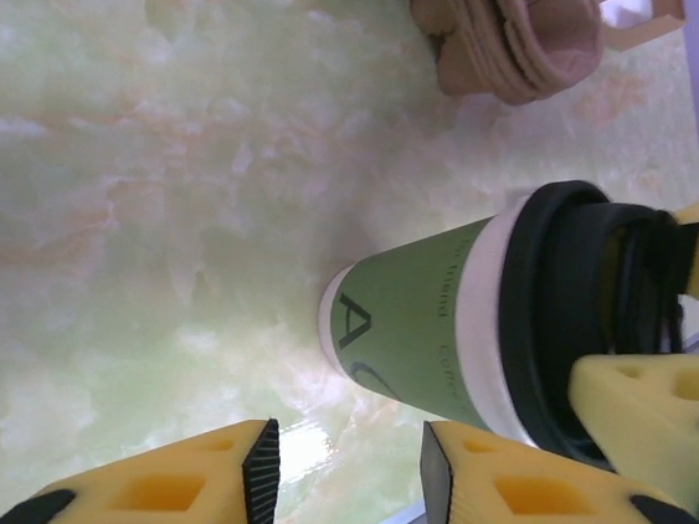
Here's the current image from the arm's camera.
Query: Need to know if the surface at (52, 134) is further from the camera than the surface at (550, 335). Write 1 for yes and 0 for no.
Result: 1
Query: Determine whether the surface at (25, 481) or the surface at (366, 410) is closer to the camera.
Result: the surface at (25, 481)
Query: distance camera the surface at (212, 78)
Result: approximately 208 mm
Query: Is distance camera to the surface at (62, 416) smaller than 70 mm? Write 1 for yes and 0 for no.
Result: 0
